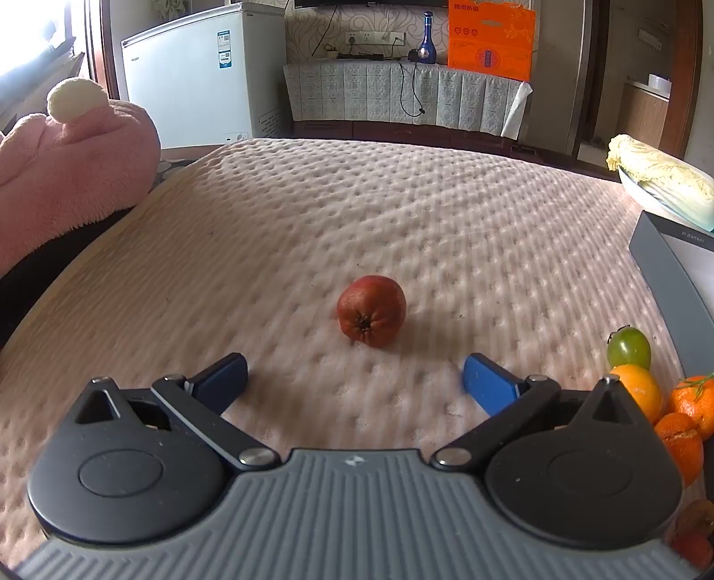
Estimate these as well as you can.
Sweeping the red fruit seen at 373,304 farther from the green fruit seen at 628,347: fingers go on which side of the red fruit seen at 373,304, right or left, in the camera view?
right
Suppose the image is rotated so its right edge becomes the top edge. Would the red fruit seen at 373,304 be above or below the green fruit seen at 628,347?
below
